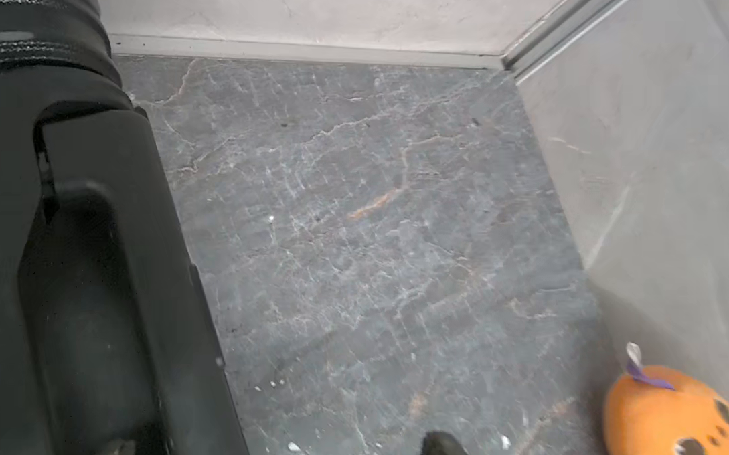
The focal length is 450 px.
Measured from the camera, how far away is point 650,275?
22.64 inches

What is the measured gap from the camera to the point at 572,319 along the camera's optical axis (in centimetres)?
54.6

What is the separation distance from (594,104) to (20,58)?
598 millimetres

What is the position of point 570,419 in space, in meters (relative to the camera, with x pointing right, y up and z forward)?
(0.196, -0.178, 0.498)

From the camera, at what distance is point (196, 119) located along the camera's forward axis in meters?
0.40

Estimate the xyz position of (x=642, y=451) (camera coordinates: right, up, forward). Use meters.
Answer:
(0.230, -0.179, 0.443)

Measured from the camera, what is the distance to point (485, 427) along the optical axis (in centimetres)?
44.6

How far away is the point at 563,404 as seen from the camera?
1.639 feet

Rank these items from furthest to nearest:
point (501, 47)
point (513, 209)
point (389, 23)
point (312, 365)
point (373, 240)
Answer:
point (501, 47), point (513, 209), point (389, 23), point (373, 240), point (312, 365)

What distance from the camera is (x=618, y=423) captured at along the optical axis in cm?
46.0

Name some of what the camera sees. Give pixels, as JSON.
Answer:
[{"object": "moulded handle", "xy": [95, 281]}]

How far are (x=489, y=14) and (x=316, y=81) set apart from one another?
0.741ft

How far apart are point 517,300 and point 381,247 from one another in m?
0.16

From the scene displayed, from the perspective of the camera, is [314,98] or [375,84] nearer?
[314,98]

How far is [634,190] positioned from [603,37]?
16.6 cm

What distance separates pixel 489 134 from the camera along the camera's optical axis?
1.911 feet

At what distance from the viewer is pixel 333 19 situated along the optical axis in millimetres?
471

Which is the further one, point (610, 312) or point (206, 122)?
point (610, 312)
